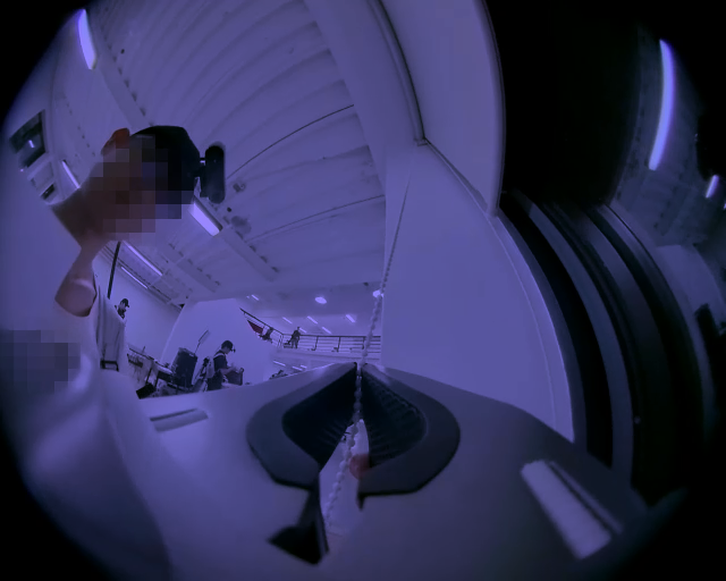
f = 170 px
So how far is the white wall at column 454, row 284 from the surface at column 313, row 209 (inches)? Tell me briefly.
About 60.0in.

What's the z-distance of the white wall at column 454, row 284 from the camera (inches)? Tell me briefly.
That's 9.1in.

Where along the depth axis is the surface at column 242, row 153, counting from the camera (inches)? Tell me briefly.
39.5in.

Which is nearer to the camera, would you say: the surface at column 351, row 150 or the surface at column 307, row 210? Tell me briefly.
The closer one is the surface at column 351, row 150.

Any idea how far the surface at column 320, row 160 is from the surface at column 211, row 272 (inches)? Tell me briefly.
It comes to 116.0in.

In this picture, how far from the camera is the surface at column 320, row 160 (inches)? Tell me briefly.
Depth: 42.8in.

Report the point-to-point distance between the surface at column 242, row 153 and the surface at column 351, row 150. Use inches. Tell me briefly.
They're about 35.3in apart.

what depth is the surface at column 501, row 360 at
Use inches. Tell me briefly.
The depth is 6.0in.

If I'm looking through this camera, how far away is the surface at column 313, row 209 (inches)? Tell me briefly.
That's 57.3in.

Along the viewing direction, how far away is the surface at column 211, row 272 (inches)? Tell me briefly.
100.9in or so.

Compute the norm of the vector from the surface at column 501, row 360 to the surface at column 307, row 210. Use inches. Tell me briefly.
Around 65.6in, point to point.

